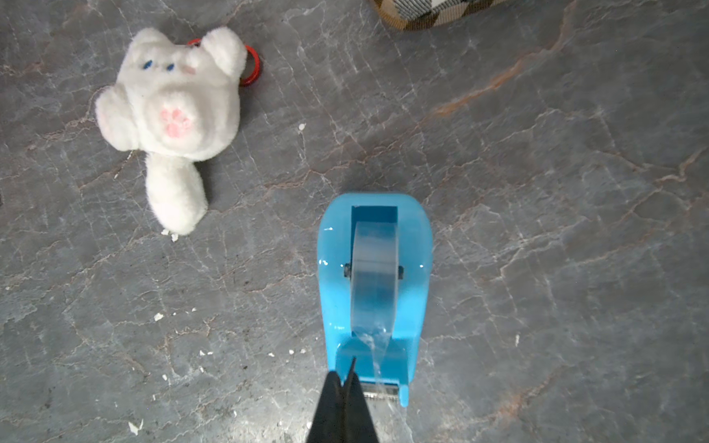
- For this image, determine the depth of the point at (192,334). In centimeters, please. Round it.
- 17 centimeters
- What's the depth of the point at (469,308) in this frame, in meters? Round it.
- 0.16 meters
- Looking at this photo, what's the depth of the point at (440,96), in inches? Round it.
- 6 inches
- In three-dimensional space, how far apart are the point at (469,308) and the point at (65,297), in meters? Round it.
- 0.27 meters
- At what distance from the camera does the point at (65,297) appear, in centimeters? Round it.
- 18 centimeters
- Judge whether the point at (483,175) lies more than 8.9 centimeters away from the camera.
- yes
